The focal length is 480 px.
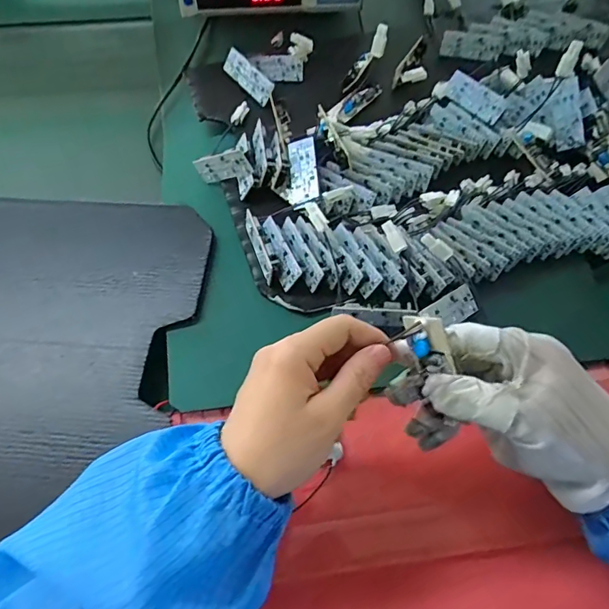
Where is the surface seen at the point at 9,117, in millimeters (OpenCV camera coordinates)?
(-336, -213, 552)

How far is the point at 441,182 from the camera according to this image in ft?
1.493

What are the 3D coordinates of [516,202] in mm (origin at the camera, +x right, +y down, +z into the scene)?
(184, -89, 423)

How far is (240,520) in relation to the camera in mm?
227

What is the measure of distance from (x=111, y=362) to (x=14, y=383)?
75 millimetres

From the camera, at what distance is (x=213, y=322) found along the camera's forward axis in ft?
1.253

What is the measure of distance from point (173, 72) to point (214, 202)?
0.228 meters

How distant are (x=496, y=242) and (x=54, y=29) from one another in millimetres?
601

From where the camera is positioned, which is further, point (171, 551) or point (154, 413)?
point (154, 413)

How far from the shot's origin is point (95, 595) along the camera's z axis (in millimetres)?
216

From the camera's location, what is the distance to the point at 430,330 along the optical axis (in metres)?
0.264

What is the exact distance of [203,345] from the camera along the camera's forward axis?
0.371m

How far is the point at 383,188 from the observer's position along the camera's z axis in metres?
0.429

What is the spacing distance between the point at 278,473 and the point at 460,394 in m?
0.104

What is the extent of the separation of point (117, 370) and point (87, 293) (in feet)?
0.249

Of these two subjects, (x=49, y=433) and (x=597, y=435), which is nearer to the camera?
(x=597, y=435)

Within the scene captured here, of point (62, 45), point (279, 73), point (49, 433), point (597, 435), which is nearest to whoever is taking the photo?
point (597, 435)

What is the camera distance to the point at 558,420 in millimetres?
252

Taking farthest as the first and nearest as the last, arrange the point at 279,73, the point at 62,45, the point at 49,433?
the point at 62,45
the point at 279,73
the point at 49,433

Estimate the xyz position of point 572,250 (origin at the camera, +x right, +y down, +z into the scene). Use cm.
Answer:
(23.6, -4.7, 42.7)

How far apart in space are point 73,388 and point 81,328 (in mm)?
49

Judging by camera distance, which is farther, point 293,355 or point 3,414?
point 3,414

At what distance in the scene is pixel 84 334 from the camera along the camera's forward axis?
1.243 feet
